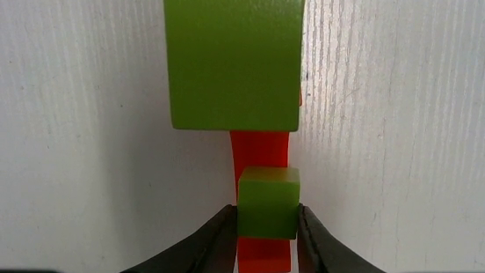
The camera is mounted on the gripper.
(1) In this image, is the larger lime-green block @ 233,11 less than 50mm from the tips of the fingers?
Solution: No
